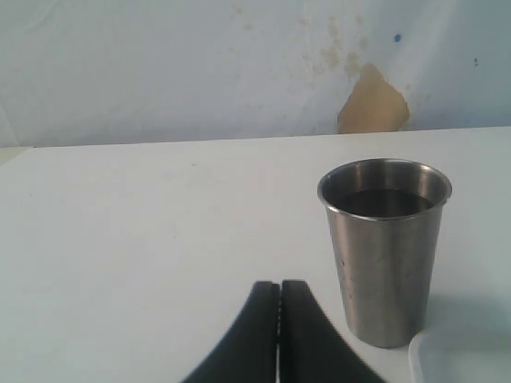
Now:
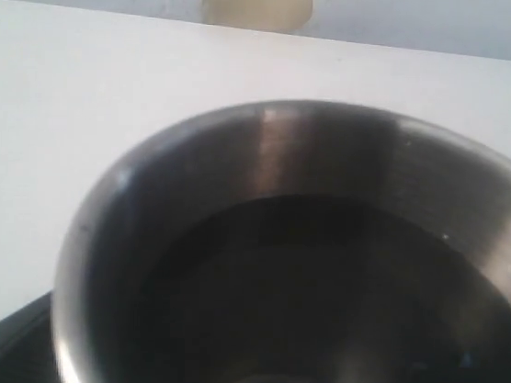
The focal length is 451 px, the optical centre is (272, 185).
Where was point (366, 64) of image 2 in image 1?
[450, 142]
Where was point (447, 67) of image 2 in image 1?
out of view
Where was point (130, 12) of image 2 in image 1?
[294, 135]
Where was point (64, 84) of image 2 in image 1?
[268, 179]
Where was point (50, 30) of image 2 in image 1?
[254, 153]
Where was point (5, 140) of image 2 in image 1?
[249, 207]
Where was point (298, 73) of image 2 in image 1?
[400, 155]
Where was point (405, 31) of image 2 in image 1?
[480, 116]
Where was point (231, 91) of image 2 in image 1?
hidden
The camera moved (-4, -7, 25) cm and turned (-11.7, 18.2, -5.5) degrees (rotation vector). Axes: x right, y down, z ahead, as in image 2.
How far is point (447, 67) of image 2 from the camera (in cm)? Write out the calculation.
Same point in image 1: out of view, so can't triangulate
Estimated depth ≈ 49.4 cm
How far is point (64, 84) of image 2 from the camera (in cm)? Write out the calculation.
Same point in image 1: (268, 179)
Lens distortion: small
Without the rotation = (268, 179) rotated by (11.7, -18.2, 5.5) degrees = (122, 74)
Shift in x = 122 − 64 = 58 px
Pixels from centre = 122 − 272 = -150 px
Depth = (focal length × move right − pixels from centre × move ahead) / shift = (451 × (-4) − (-150) × 25) / 58 = (-1804 − (-3750)) / 58 = 1946 / 58 = 33.6 cm
